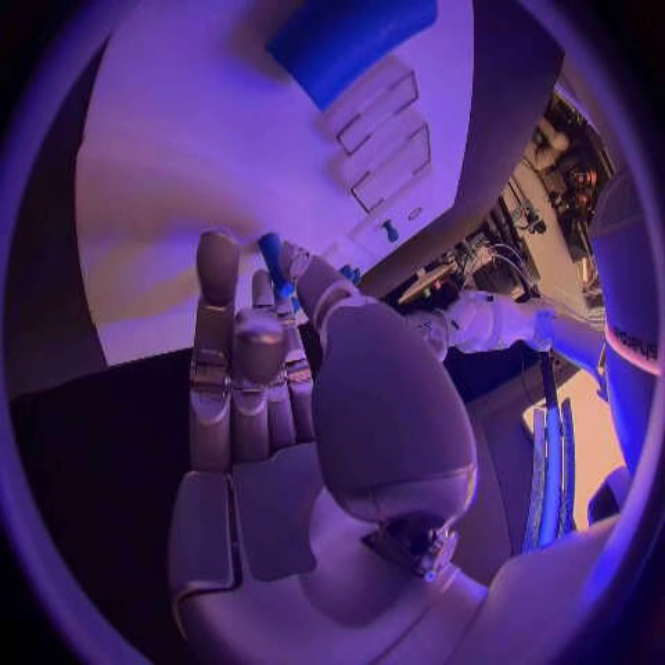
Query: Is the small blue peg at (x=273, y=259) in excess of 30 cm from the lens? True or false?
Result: false
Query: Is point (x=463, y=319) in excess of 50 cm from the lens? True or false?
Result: false
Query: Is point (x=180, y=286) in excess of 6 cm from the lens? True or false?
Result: true
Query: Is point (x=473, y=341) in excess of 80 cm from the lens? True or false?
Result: false
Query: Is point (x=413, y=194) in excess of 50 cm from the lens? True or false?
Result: false
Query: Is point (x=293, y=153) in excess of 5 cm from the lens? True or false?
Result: true
